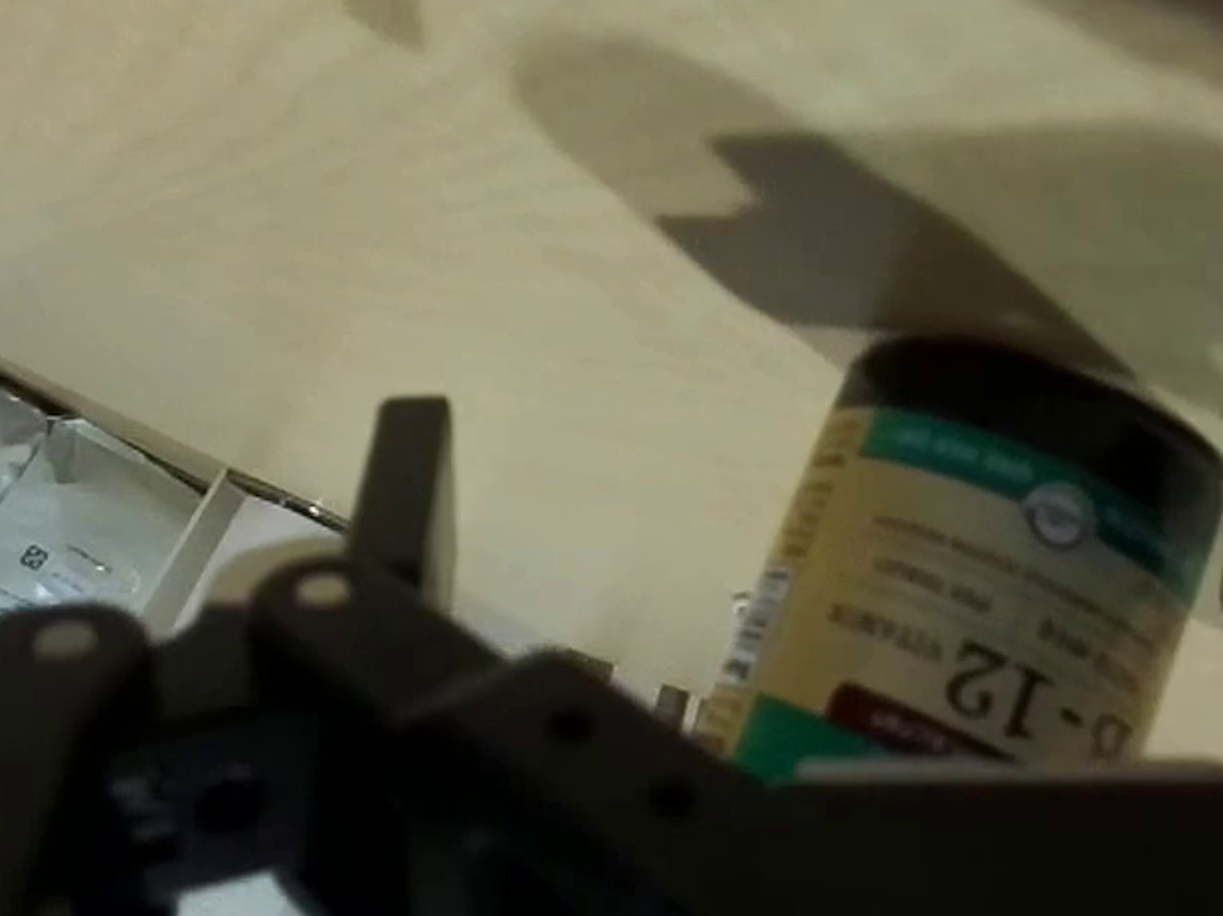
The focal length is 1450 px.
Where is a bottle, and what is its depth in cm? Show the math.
Location: (968, 586)
Edges: (783, 518), (1168, 674)
Size in pixels = sqrt((1168 - 783)^2 + (674 - 518)^2) = 415 px
True size: about 4.3 cm
Depth = focal length * true size / size in pixels = 1450 * 4.3 / 415 = 15.0 cm
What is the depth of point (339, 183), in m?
0.228
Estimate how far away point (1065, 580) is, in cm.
14.6
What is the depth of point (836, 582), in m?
0.154
